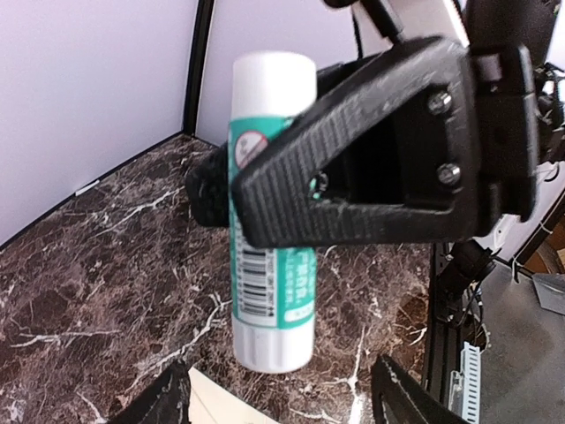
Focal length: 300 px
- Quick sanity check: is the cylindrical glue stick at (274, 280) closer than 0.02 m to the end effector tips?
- No
